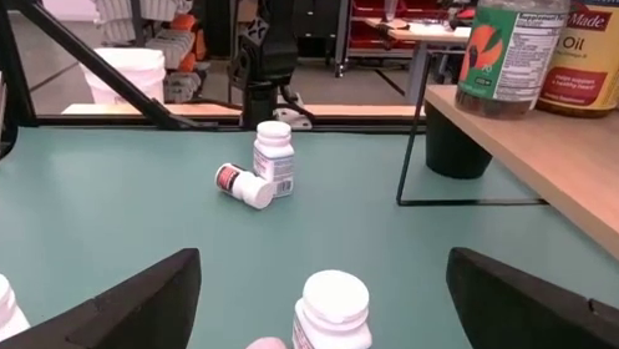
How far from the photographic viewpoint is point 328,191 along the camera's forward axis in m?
0.507

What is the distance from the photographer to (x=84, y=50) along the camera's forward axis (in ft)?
1.780

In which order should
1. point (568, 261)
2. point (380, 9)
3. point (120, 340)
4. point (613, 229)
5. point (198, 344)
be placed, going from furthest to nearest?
point (380, 9)
point (568, 261)
point (198, 344)
point (613, 229)
point (120, 340)

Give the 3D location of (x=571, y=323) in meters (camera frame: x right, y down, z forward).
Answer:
(0.043, 0.024, 0.067)

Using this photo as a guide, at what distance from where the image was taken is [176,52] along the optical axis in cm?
266.7

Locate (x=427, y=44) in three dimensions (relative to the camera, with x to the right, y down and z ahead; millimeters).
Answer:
(651, -720, 2314)

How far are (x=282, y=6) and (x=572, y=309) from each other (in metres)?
0.541

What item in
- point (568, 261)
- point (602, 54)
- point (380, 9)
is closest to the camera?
point (602, 54)

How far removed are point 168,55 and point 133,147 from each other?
2.277m

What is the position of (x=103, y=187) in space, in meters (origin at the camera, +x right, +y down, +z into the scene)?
(-0.250, 0.016, 0.473)

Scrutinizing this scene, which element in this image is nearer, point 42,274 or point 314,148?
point 42,274

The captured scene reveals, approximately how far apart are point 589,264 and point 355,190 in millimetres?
254

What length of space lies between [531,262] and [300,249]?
0.757 feet

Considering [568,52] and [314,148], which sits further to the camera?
[314,148]

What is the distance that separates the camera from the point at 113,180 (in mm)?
492

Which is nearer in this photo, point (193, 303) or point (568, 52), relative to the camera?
point (193, 303)

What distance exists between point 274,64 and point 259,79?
3.3 centimetres

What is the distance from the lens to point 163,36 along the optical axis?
2.672m

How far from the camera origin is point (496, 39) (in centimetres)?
31.4

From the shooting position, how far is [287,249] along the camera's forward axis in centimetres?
39.9

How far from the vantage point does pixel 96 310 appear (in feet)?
0.215

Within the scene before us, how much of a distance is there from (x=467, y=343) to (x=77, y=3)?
5156mm

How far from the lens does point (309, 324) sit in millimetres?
240
